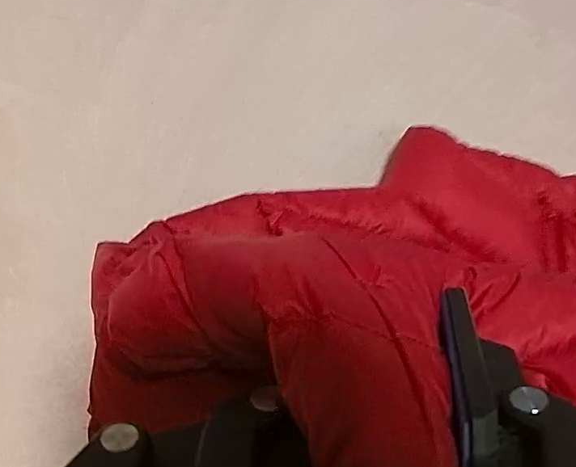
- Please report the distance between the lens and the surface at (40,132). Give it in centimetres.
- 25.7 cm.
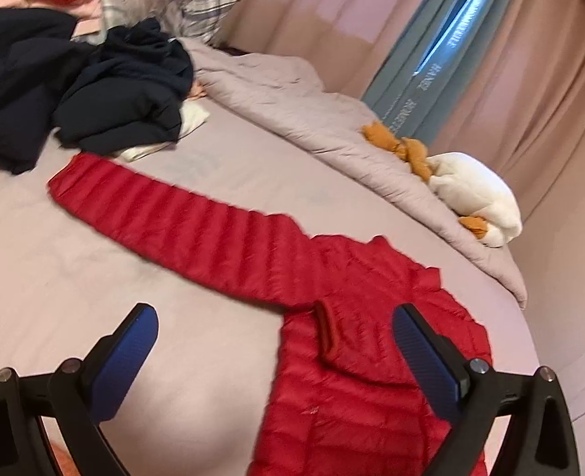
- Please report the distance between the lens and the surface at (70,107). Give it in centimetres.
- 33.5 cm.
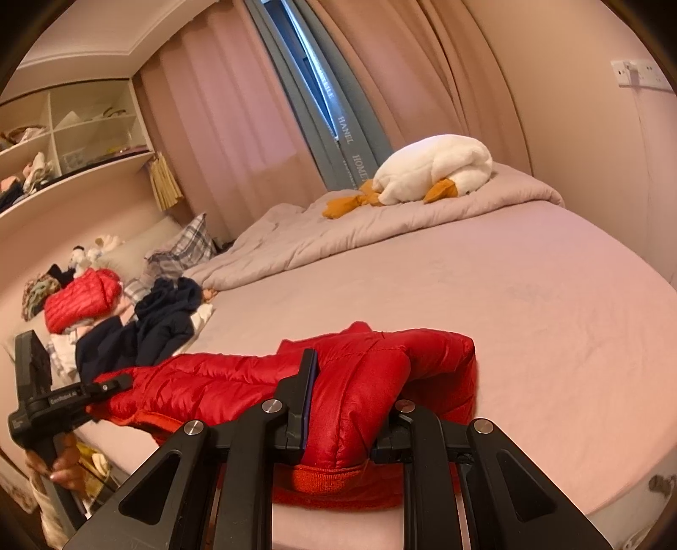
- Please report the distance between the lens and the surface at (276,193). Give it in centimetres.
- 158.8 cm.
